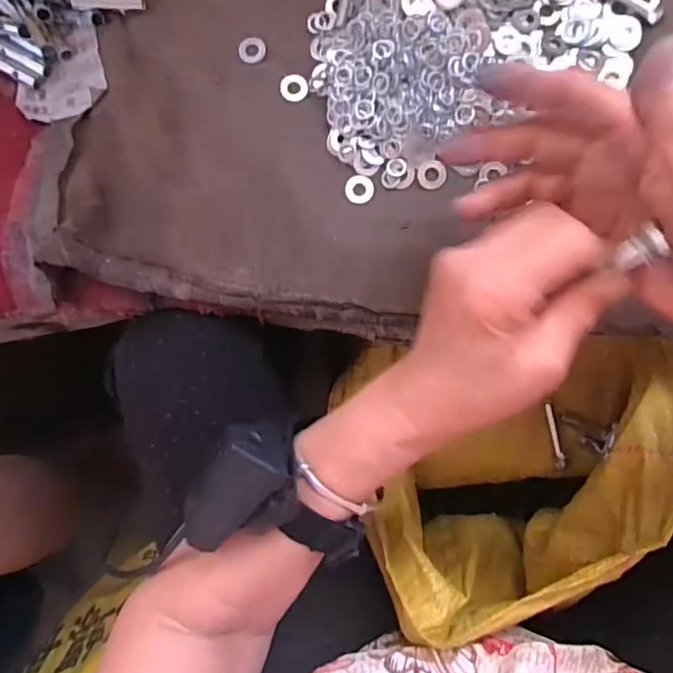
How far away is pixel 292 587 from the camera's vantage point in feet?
1.108

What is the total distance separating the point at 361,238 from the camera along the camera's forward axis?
0.347 metres

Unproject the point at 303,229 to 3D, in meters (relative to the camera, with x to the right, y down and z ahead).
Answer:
(-0.020, -0.065, 0.348)

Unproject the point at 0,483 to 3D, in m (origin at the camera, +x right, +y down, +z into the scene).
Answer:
(-0.263, 0.115, 0.446)

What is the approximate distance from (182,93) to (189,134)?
2.7 cm

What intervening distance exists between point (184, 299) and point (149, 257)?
0.034m

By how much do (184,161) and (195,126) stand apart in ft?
0.078

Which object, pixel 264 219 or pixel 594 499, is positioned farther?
pixel 594 499

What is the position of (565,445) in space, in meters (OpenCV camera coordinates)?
(0.188, 0.090, 0.469)

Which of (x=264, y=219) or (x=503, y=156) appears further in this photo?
(x=264, y=219)

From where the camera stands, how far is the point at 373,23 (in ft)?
1.097

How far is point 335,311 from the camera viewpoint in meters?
0.352

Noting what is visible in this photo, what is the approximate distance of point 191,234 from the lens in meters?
0.352

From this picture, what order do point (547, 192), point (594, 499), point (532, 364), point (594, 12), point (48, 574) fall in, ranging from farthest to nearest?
point (48, 574), point (594, 499), point (594, 12), point (547, 192), point (532, 364)

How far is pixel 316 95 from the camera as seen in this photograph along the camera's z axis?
0.351m

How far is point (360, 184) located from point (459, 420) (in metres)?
0.164

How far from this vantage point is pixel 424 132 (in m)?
0.334

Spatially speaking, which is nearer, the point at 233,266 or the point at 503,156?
the point at 503,156

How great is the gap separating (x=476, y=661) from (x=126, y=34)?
1.468ft

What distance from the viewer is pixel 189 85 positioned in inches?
14.13

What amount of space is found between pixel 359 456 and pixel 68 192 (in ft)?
0.806

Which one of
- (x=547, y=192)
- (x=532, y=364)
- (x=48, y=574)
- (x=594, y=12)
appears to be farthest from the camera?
(x=48, y=574)

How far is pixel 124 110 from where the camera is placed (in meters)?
0.358
